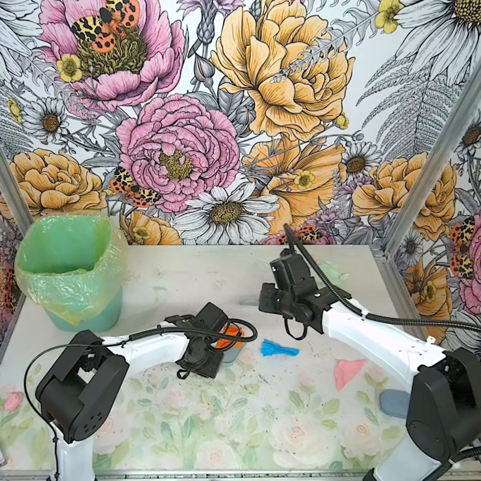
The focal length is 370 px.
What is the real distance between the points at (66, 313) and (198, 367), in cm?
35.1
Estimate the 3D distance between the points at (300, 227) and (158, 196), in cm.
48.1
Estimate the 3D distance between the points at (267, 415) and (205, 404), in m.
0.152
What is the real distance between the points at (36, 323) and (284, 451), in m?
0.722
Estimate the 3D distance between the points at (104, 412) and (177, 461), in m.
0.382
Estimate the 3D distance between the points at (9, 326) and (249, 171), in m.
0.830
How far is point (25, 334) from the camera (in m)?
1.012
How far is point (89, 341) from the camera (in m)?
0.526
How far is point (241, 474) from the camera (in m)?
0.819
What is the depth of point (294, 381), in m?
0.939
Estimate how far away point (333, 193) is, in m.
1.120
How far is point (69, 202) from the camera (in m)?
1.122
